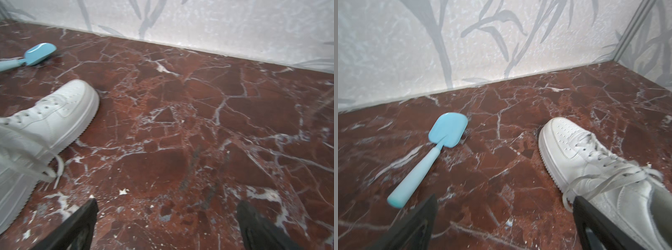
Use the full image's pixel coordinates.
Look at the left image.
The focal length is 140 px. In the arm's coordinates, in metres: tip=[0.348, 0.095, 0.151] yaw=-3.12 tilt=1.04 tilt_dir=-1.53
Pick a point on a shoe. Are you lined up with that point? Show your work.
Shoe: at (24, 134)
Going straight down, the gripper lands at: (166, 216)
Error right in the image ≈ -0.206 m
Error up in the image ≈ 0.097 m
Image right, in the arm's axes = (cos(yaw), sin(yaw)) = (cos(-3.12), sin(-3.12)) = (-1.000, -0.022)
Image up, in the arm's axes = (-sin(yaw), cos(yaw)) = (0.022, -1.000)
Move = error right * image right + error up * image up = -0.206 * (-1.000, -0.022) + 0.097 * (0.022, -1.000) = (0.208, -0.092) m
Goal = tip + move = (0.348, 0.095) + (0.208, -0.092) = (0.556, 0.003) m
Distance to move = sqrt(0.208^2 + (-0.092)^2) = 0.227 m
Lined up (within 0.02 m)? 0.227 >= 0.02, so no
